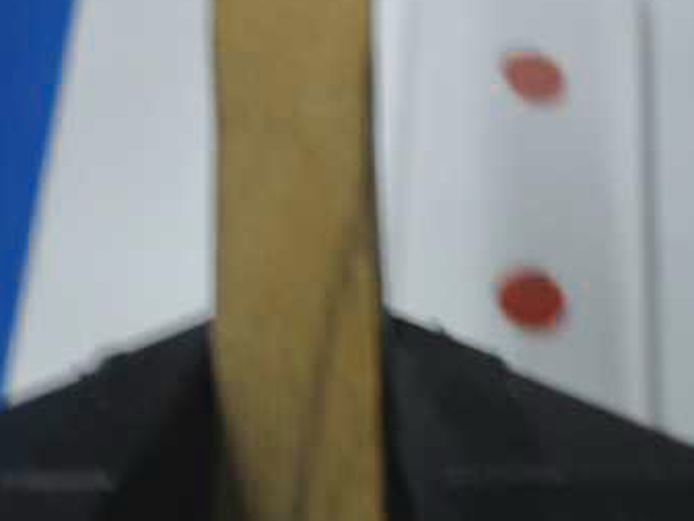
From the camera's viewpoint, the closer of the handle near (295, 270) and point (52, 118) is the handle near (295, 270).
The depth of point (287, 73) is 12.9cm.
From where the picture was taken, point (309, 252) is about 12.6cm away.
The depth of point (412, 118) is 31.9cm.
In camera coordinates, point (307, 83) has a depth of 12.8cm.
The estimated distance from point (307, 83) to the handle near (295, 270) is 1.8cm.
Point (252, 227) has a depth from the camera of 12.6cm.
